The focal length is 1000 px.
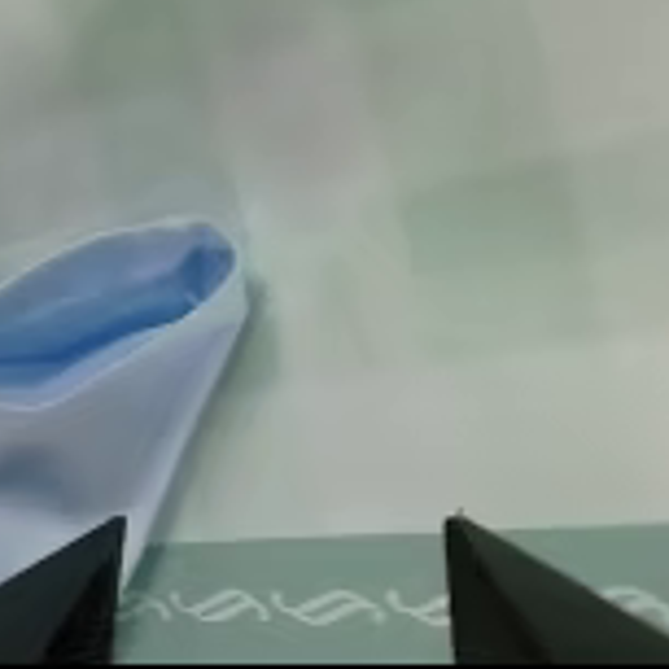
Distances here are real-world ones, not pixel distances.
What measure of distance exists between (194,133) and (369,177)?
0.05 meters

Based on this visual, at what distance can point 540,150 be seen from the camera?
21.2 centimetres

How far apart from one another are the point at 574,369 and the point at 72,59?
151 millimetres

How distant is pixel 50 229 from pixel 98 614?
0.447ft

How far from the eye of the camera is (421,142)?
0.22 m

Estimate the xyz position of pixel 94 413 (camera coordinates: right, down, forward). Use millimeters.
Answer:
(-63, 21, 259)

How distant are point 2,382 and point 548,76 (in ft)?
0.52

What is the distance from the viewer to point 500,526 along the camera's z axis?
23.1 cm

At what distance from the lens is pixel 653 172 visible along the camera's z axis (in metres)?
0.20

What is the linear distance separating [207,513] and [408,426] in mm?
68

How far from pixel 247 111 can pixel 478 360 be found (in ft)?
0.27

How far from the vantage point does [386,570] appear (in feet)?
0.81

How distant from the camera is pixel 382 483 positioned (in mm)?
243

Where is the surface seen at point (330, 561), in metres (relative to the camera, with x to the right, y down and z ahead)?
(-0.001, 0.058, 0.256)

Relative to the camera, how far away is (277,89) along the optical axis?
0.778 ft

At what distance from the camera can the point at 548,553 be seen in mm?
226

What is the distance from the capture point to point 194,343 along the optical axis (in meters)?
0.25

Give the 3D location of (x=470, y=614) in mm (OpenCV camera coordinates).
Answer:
(24, 50, 180)
